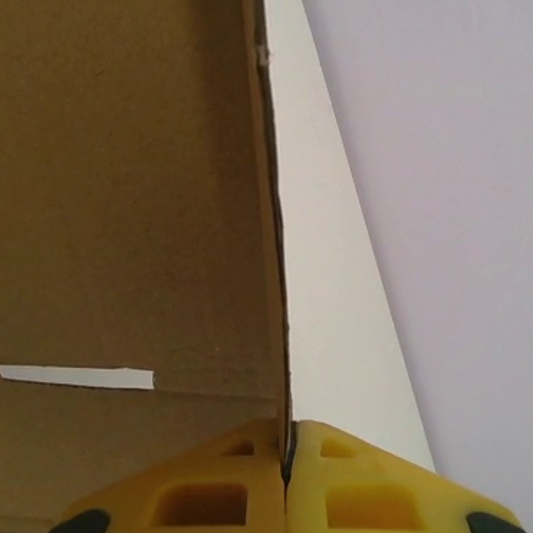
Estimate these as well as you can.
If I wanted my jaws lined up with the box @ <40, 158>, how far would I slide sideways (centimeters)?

5.8 cm to the left.

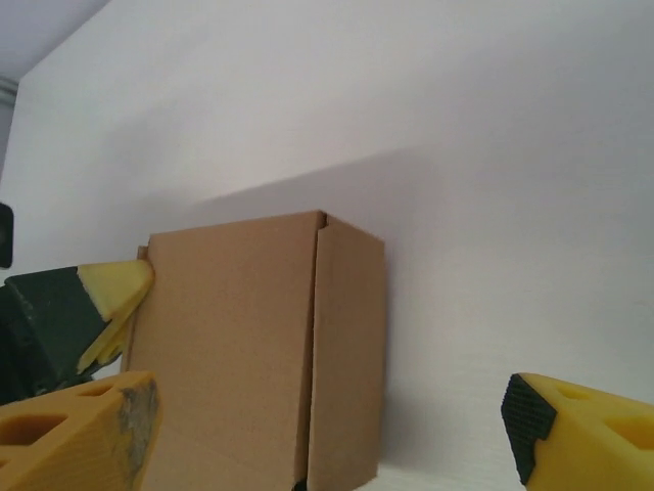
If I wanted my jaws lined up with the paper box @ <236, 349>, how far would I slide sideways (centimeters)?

4.0 cm to the left.

